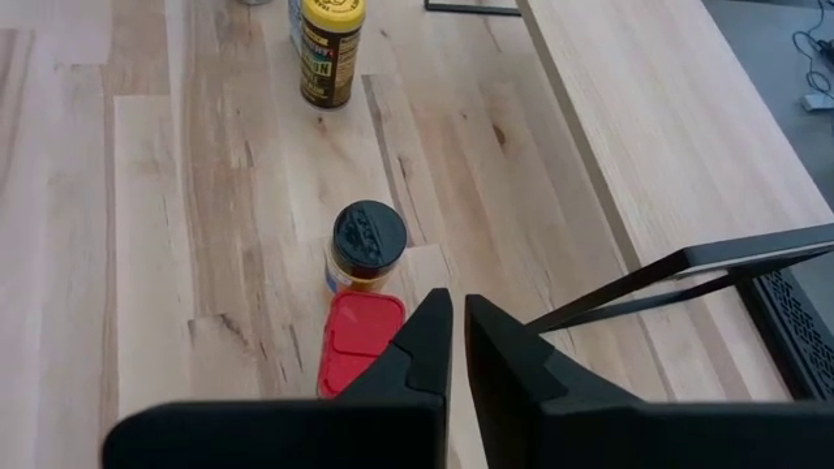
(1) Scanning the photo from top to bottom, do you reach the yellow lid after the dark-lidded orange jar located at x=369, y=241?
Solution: no
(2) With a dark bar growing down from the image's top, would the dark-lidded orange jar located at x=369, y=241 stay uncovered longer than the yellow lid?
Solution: yes
